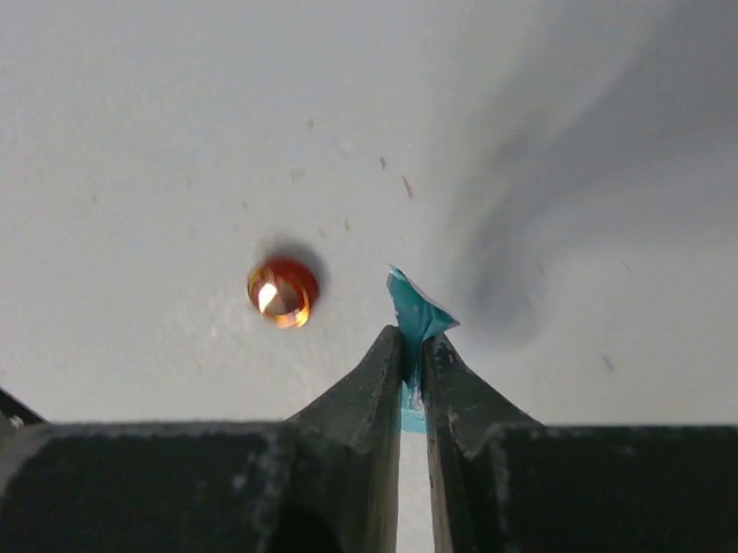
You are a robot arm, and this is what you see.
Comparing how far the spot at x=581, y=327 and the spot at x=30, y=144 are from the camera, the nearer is the spot at x=581, y=327.
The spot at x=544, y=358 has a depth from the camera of 17.1 cm.
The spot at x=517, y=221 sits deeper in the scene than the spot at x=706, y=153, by 2.5 cm.
